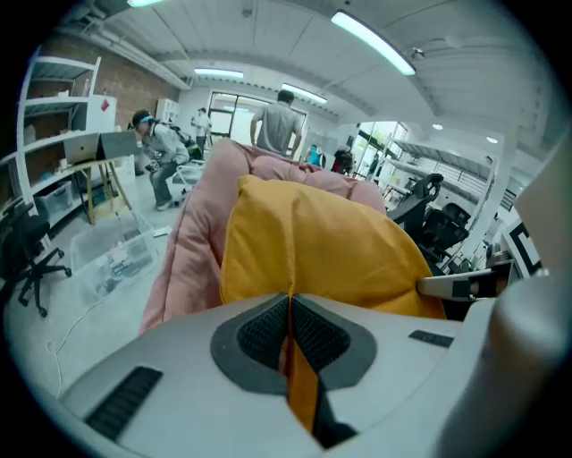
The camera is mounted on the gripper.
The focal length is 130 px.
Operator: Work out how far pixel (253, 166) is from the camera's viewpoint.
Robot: Approximately 0.40 metres.
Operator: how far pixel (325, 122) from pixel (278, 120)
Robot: Approximately 4.55 metres.
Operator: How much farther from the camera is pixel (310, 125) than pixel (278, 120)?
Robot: Approximately 3.16 metres.
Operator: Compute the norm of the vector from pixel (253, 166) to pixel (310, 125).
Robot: Approximately 5.37 metres.
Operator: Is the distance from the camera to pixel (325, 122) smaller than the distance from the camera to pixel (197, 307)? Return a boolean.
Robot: False
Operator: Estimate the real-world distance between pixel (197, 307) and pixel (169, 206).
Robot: Approximately 1.91 metres.
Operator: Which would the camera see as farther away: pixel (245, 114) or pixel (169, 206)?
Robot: Pixel (245, 114).
